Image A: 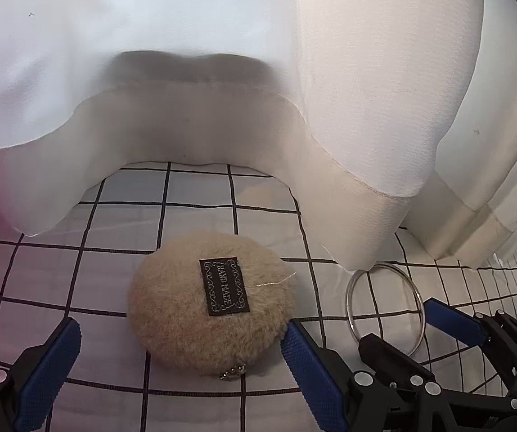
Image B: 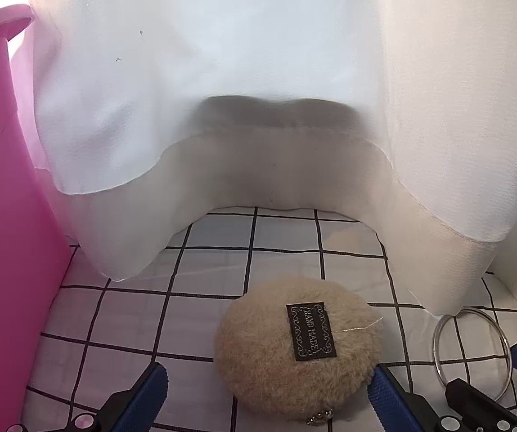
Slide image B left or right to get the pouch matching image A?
left
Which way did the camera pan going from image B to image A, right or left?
right
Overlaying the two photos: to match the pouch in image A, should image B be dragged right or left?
left
